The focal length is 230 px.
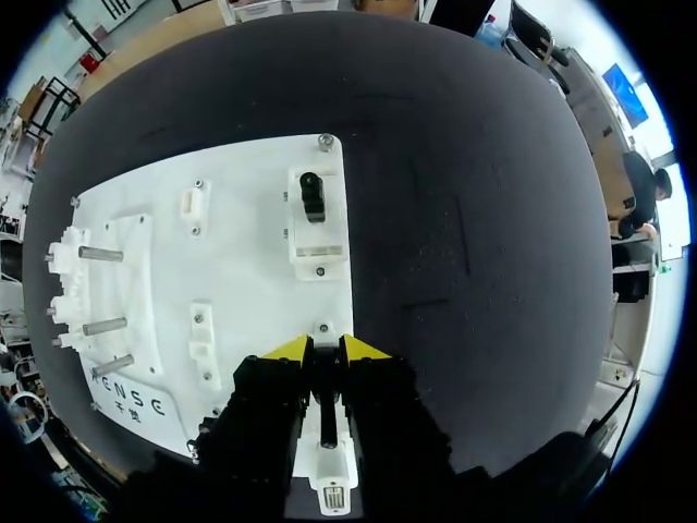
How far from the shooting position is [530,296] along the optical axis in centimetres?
14.3

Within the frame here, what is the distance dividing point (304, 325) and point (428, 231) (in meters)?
0.098

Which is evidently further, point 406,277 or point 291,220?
point 406,277

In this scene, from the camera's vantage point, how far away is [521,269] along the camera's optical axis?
0.474 ft

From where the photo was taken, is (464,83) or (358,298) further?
(464,83)

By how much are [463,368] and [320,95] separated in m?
0.234

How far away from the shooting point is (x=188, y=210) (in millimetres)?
116

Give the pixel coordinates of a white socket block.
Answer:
(332, 484)

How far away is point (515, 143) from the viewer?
0.156 m

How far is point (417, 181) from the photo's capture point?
145mm

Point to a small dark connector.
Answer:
(325, 409)

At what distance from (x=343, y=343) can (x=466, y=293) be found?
98 mm

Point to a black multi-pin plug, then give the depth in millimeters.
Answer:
(313, 196), 85 millimeters

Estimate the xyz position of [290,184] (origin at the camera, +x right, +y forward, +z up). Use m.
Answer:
(-0.023, 0.113, 0.036)

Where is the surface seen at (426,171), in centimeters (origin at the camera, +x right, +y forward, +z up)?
(6.4, 14.6, 5.8)

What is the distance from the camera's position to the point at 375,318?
137 millimetres

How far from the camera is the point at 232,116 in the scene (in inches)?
5.69

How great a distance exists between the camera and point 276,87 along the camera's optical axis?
148 millimetres

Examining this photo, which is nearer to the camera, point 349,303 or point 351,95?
point 349,303

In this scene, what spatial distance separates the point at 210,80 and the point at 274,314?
0.218 m
